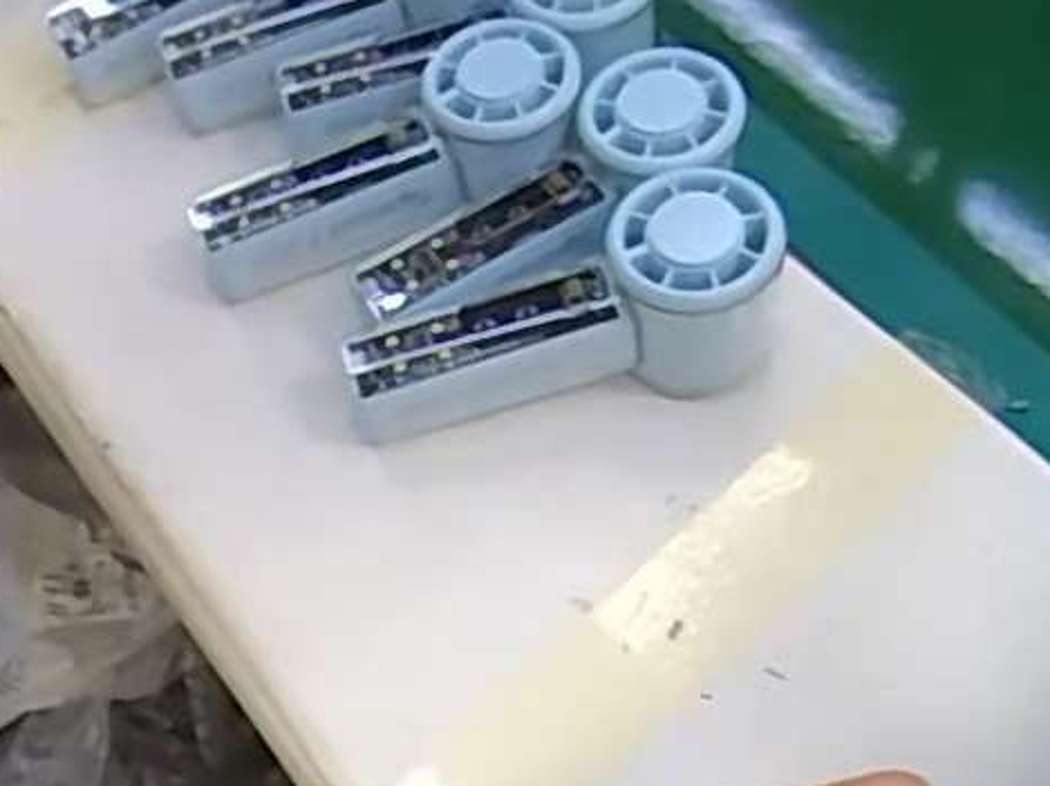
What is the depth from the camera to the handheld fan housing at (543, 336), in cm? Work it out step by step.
Edges: (347, 342), (779, 279)
Real size parallel to the image plane ≈ 15.2 cm
Size in pixels = √((779 - 347)² + (342 - 279)²) = 437 px
Focal length ≈ 1340 px
Depth = focal length · real size / size in pixels = 1340 · 15.2 / 437 = 46.6 cm
